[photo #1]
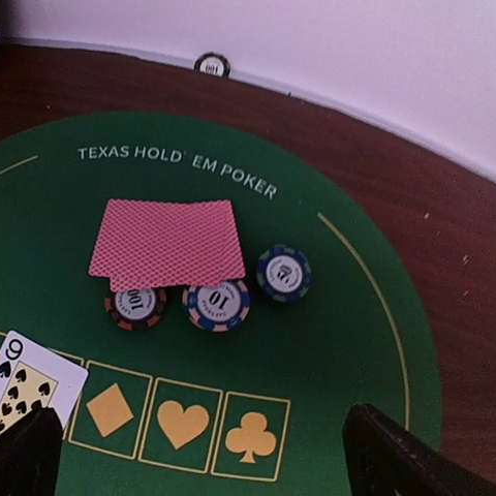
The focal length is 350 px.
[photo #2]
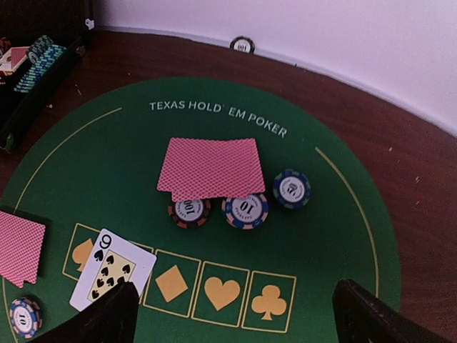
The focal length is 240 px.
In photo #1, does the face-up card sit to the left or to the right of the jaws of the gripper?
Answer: left
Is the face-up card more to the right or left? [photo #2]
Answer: left
